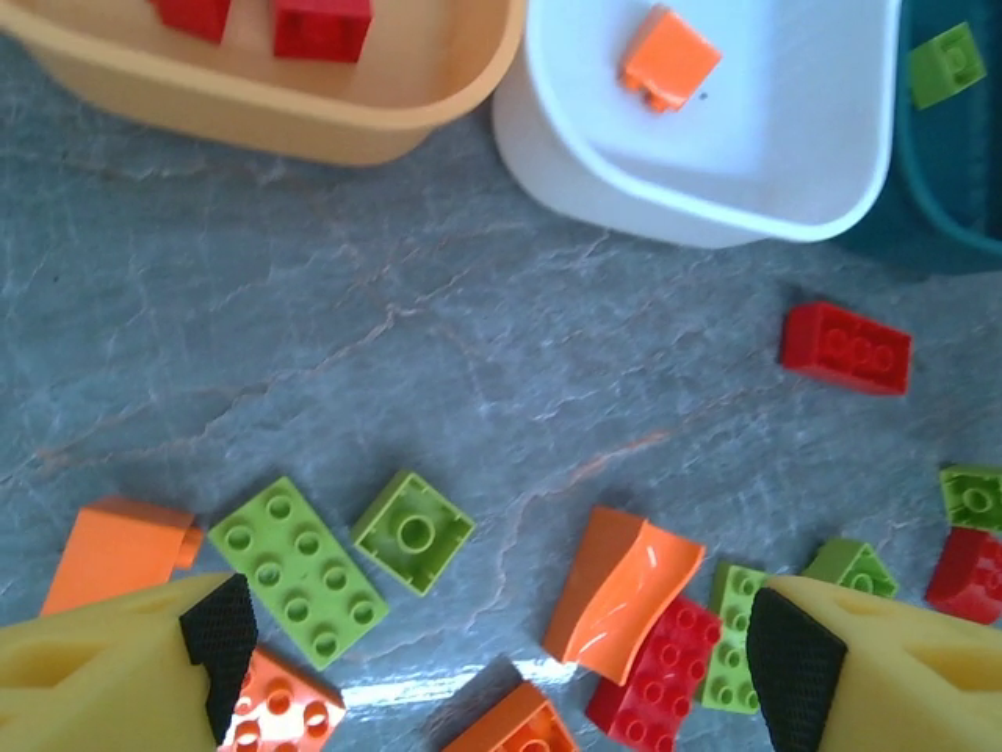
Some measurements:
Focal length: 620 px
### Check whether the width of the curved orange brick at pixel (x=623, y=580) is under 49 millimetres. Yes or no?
Yes

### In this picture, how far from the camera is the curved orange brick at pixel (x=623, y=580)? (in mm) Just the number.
239

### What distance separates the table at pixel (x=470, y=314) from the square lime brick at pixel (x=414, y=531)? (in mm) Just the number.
89

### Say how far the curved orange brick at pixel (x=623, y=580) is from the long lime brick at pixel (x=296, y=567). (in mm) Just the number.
123

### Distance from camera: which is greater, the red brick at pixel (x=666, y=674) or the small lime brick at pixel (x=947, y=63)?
small lime brick

